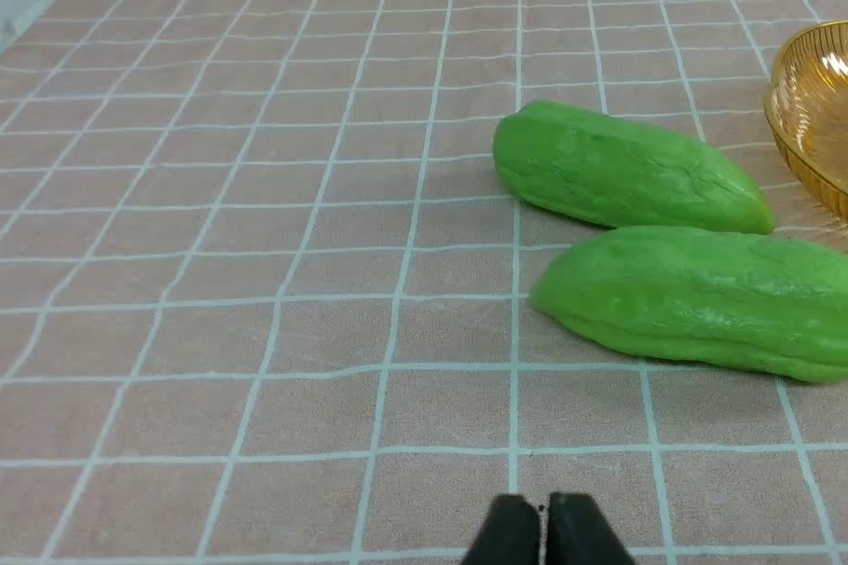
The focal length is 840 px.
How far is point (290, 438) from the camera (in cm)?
28.6
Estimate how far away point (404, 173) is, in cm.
41.3
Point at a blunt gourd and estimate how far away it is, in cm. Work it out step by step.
Position in the image: (612, 171)
Edge pixels: (493, 144), (768, 208)
Size in the image = sqrt((768 - 493)^2 + (208 - 144)^2) = 282 px
True size: about 12.3 cm
Distance from the camera = focal length * true size / size in the image = 840 * 12.3 / 282 = 36.6 cm
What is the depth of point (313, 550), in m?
0.253
